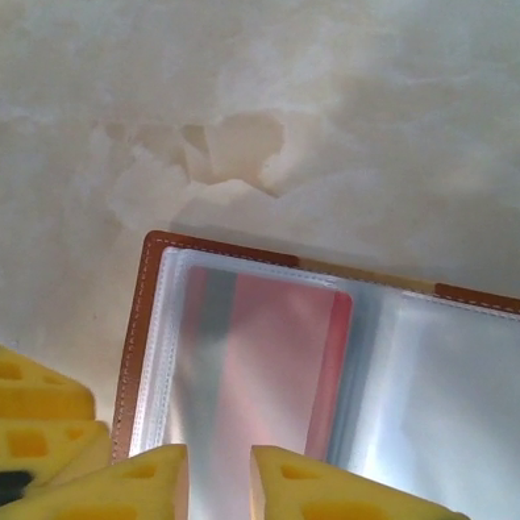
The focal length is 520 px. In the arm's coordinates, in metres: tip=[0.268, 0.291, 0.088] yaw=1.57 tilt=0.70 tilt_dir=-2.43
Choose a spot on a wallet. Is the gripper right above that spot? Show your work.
Wallet: pixel (478, 402)
Going straight down, the gripper lands at: (328, 406)
Gap right in the image ≈ 0.040 m
Gap up in the image ≈ 0.003 m
Image right, in the arm's axes = (cos(yaw), sin(yaw)) = (cos(1.57), sin(1.57)) = (0.001, 1.000)
Image up, in the arm's axes = (-sin(yaw), cos(yaw)) = (-1.000, 0.001)
Move = gap right * image right + gap up * image up = 0.040 * (0.001, 1.000) + 0.003 * (-1.000, 0.001) = (-0.003, 0.040) m
Target = tip + move = (0.268, 0.291) + (-0.003, 0.040) = (0.265, 0.331) m
Distance to move = sqrt((-0.003)^2 + 0.040^2) = 0.040 m
Lined up (within 0.02 m)? 0.040 >= 0.02, so no
